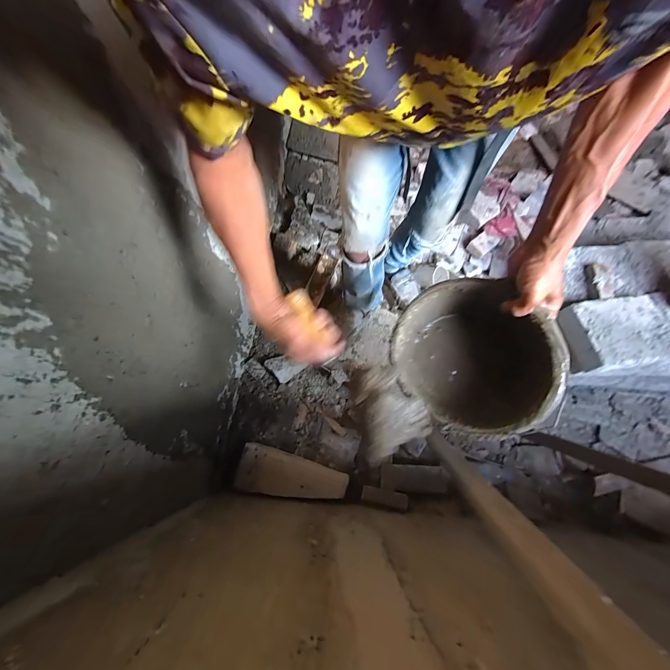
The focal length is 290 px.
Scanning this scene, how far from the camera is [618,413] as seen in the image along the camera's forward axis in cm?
97.2

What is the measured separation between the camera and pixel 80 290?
380 millimetres

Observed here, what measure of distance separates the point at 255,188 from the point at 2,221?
261 millimetres

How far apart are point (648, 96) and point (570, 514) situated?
3.461 ft

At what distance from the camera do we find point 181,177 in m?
0.544

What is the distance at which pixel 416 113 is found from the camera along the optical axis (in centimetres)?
30.1

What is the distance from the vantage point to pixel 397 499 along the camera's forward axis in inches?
33.99

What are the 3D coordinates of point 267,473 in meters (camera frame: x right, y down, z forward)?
(-0.206, 0.422, 0.878)

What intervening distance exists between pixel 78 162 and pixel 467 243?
4.039 ft

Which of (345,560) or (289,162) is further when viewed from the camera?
(289,162)

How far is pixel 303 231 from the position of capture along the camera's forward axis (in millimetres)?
1172

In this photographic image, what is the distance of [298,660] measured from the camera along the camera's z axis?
0.976ft

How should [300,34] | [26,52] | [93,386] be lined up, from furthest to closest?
1. [93,386]
2. [26,52]
3. [300,34]

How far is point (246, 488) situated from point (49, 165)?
2.725ft

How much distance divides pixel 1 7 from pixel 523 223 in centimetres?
139.7

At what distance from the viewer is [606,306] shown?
2.782 feet

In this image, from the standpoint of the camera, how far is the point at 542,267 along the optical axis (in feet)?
1.230

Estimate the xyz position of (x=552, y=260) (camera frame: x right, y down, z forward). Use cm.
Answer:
(27.8, -9.6, 37.0)

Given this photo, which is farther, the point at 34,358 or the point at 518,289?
the point at 518,289

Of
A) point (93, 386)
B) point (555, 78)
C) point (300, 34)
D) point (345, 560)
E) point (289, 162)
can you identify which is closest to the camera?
point (300, 34)

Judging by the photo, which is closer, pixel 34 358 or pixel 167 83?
pixel 167 83

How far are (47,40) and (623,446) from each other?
152.3 centimetres

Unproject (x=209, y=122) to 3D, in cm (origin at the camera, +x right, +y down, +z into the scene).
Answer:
(-11.8, -20.0, 27.2)
